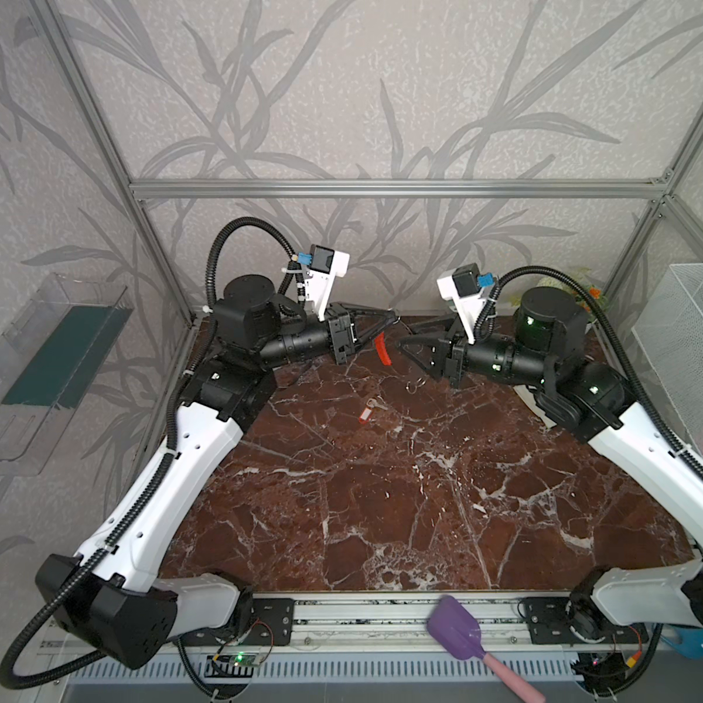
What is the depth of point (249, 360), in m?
0.51
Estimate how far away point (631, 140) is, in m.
0.91
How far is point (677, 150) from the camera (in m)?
0.92
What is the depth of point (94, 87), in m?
0.82
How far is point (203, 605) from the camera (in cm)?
56.7
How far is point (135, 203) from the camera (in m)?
0.97
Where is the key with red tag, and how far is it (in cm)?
(371, 404), 105.0 cm
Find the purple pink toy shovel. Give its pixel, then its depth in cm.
(451, 626), 73.6 cm
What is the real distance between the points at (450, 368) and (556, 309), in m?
0.14
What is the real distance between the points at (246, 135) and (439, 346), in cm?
66.9
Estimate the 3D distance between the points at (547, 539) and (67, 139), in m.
1.20
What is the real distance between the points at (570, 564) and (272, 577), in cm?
56.2
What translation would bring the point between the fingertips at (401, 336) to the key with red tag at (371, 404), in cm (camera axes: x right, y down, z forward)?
-4.6, 14.9, 44.2
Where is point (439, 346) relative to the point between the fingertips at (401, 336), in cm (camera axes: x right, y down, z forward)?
4.4, 1.5, -6.4
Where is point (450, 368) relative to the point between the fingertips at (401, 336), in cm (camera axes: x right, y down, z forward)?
5.6, 4.3, -7.0
